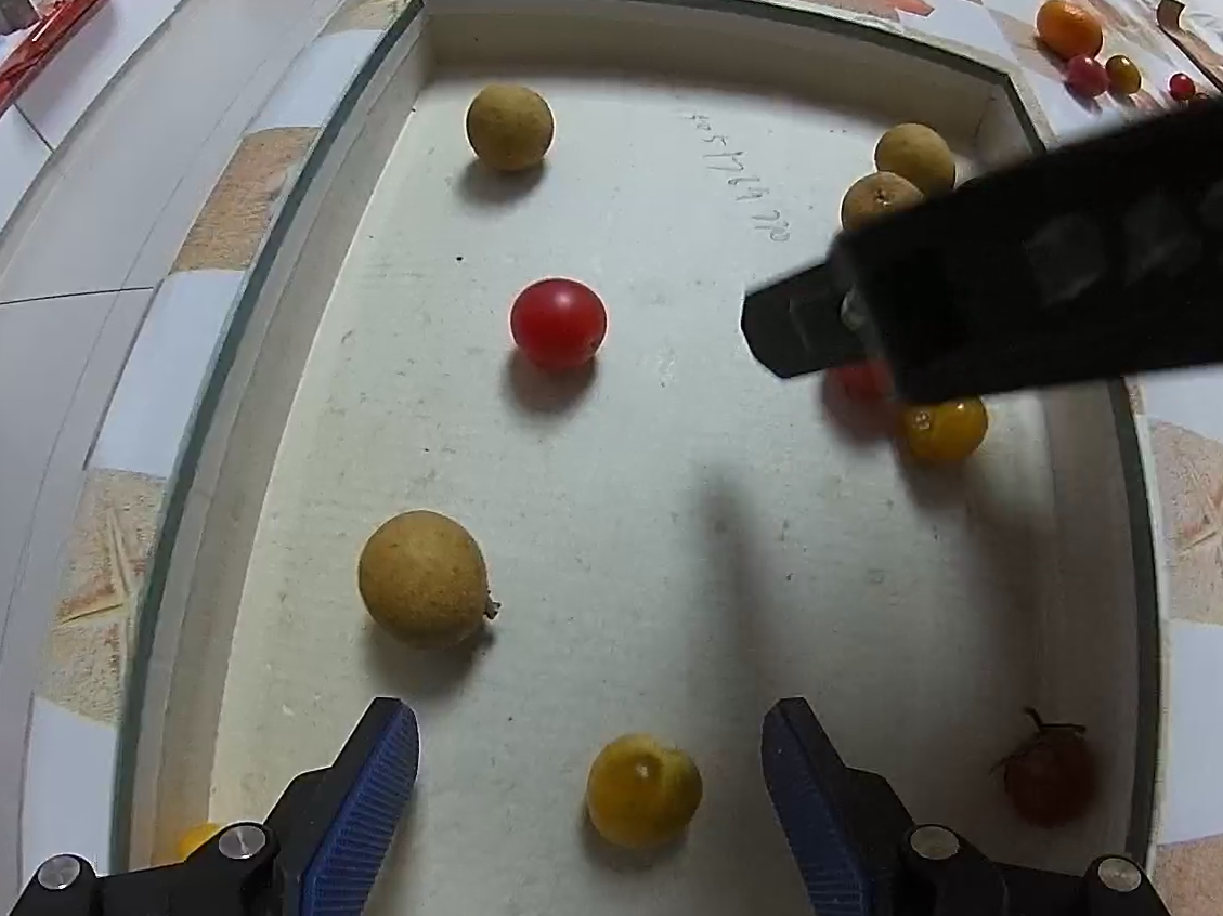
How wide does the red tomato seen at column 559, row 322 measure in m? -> approx. 0.022 m
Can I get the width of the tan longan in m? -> approx. 0.025 m
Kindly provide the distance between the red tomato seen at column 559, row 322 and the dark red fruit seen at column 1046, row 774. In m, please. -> approx. 0.147 m
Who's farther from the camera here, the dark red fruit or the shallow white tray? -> the shallow white tray
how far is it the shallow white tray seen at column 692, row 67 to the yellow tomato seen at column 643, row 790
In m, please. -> approx. 0.223 m
